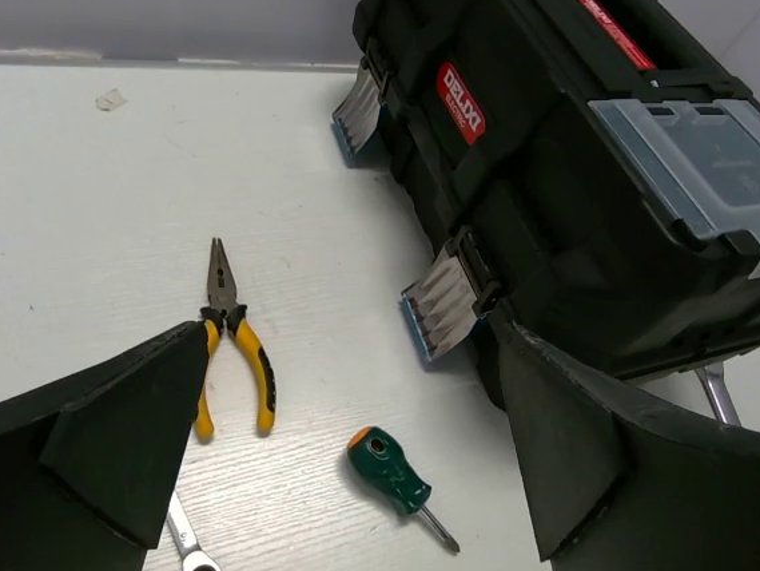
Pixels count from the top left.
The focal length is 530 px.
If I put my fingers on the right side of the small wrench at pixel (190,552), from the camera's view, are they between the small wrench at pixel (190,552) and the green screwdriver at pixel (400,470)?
Yes

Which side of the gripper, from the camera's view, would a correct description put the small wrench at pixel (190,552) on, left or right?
Left

